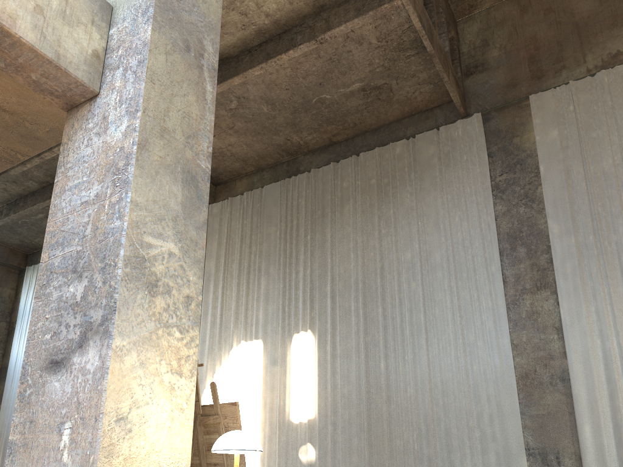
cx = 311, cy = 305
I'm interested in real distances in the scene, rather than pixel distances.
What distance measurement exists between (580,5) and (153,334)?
12.4 meters

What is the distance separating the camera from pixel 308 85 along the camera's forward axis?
11.7 metres

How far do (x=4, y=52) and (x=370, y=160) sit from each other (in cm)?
1040

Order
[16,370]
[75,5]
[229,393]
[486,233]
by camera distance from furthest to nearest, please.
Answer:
[16,370] → [229,393] → [486,233] → [75,5]

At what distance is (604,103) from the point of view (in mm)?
10204

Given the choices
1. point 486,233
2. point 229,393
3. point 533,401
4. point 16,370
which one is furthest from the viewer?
point 16,370

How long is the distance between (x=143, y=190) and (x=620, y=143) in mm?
9876

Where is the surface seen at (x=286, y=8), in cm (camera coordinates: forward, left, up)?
(981, 46, 546)

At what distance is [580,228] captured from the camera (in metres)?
9.84

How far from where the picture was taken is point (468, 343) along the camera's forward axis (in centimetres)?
1028

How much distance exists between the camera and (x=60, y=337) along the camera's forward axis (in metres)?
2.80

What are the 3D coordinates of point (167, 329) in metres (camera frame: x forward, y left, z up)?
(2.92, 0.78, -0.13)

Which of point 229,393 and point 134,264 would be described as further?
point 229,393

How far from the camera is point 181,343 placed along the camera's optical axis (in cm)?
299

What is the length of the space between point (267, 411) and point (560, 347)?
6288 millimetres

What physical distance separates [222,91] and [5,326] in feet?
42.2

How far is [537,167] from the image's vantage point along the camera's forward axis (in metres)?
10.7

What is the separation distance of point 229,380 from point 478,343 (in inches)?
237

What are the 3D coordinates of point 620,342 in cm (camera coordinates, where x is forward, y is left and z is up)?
(889, -514, -61)

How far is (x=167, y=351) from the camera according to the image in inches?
114

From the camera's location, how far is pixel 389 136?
42.0 feet

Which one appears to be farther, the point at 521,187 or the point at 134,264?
the point at 521,187
